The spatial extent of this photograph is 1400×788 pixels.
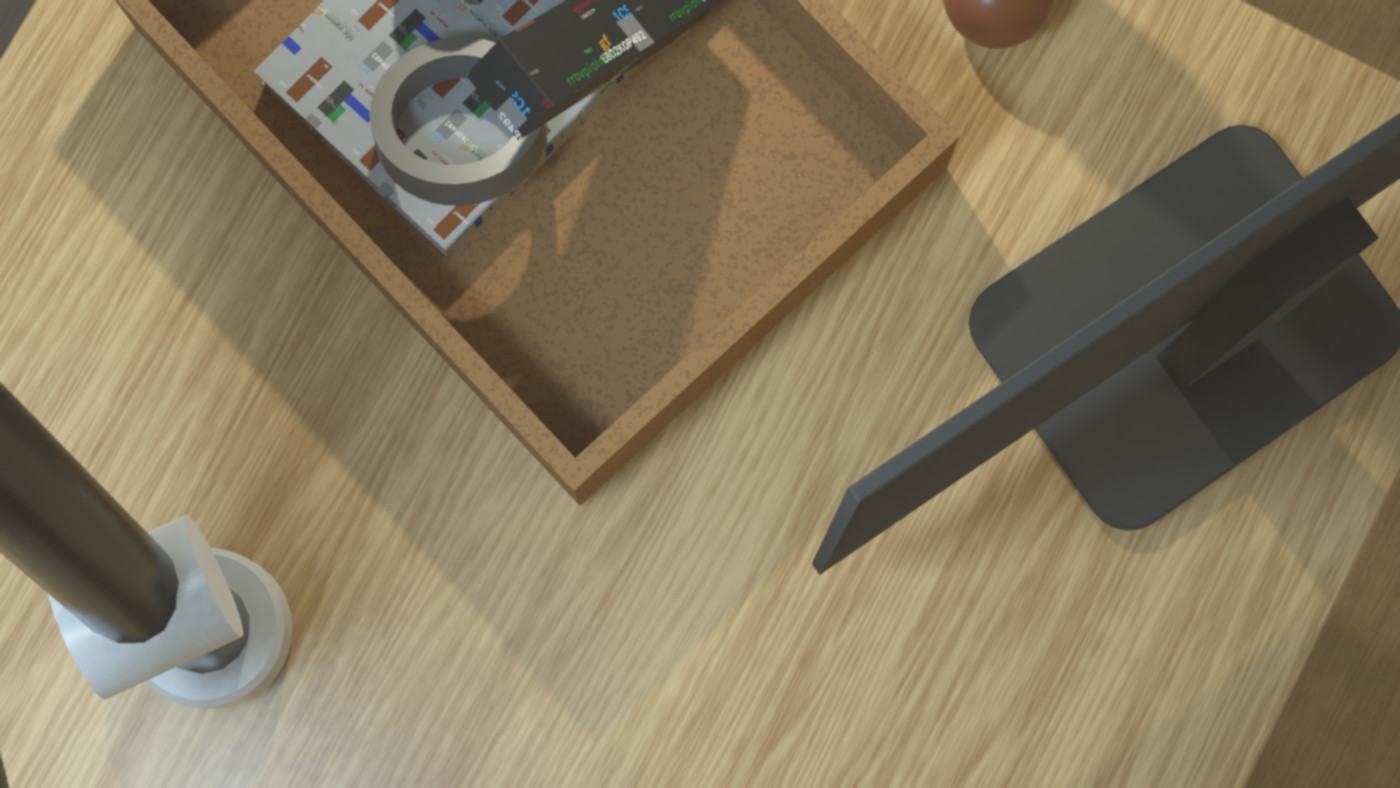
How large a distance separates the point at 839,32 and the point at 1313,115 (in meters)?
0.301

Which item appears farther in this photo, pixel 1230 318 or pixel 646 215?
pixel 646 215

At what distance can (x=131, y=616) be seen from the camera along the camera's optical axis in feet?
3.957

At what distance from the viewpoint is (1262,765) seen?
90.61 inches

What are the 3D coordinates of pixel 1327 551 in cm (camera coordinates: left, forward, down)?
(-36.8, 146.1, 9.2)

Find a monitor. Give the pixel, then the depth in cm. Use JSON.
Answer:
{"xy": [1188, 377], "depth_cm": 143.3}

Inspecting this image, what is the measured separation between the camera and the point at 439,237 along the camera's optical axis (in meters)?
1.461

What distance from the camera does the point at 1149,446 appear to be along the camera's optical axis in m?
1.461

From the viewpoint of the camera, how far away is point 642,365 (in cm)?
147.5

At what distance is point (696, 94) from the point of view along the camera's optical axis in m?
1.502

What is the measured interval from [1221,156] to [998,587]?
292 millimetres

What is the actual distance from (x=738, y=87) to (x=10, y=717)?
0.567 meters

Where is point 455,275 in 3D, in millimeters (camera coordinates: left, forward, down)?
(146, 1484, -71)

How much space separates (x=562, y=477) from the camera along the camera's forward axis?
4.566ft

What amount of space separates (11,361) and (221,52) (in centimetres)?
22.4

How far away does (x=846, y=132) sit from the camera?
4.916ft

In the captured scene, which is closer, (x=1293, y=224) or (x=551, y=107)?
(x=1293, y=224)

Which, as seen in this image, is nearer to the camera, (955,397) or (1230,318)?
(1230,318)
